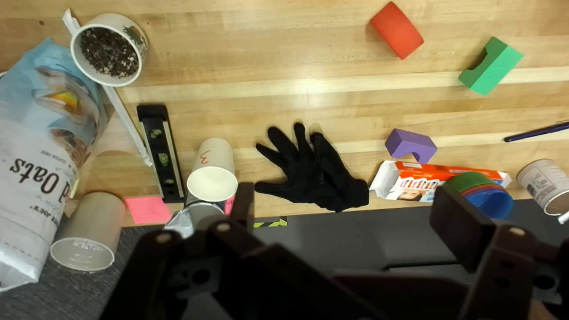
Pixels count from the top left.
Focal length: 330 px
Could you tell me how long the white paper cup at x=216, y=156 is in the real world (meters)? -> Looks like 0.107 meters.
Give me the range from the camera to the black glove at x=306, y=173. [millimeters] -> Somewhere near 594 millimeters.
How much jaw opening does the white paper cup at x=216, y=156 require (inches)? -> 2.7 inches, roughly.
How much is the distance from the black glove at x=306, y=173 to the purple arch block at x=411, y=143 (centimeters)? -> Roughly 19.0 centimeters in a straight line.
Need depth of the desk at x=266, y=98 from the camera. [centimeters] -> Estimated at 52.7 centimeters.
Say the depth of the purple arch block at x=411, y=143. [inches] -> Roughly 22.4 inches from the viewpoint.
